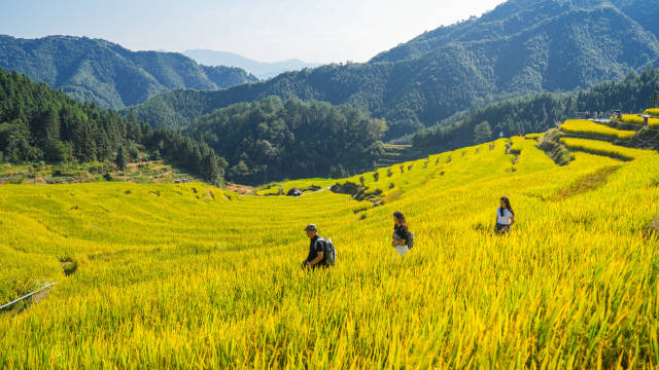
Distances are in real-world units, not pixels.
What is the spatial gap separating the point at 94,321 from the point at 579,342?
5952mm

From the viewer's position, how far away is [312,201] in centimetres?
5275

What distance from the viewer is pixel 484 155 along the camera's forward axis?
5084 cm

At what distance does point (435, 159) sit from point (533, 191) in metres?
49.3

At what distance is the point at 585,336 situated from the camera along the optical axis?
2166mm

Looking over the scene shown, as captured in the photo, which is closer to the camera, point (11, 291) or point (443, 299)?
point (443, 299)

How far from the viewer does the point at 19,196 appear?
20594 mm

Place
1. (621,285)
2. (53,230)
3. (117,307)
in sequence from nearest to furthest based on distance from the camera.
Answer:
(621,285) → (117,307) → (53,230)

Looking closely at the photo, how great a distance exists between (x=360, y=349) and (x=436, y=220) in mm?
12843

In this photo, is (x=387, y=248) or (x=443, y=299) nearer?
(x=443, y=299)

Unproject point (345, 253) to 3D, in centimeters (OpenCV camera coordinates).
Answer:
(44, 189, 779)

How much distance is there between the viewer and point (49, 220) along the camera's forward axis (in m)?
19.4

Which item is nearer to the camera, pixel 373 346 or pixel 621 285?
pixel 373 346

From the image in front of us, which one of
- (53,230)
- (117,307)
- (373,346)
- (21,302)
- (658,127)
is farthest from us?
(658,127)

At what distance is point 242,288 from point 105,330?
187 centimetres

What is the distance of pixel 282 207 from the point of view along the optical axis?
46.3 metres

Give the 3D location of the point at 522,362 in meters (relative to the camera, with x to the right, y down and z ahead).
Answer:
(1.30, 1.19, 1.90)

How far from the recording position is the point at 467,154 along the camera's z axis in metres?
59.5

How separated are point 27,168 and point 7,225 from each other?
9318cm

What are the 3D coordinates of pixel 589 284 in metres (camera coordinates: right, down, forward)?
(2.76, 1.06, 3.01)

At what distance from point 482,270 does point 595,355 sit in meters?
2.01

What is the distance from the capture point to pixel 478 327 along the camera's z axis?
86.5 inches

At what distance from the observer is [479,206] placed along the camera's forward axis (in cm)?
1700
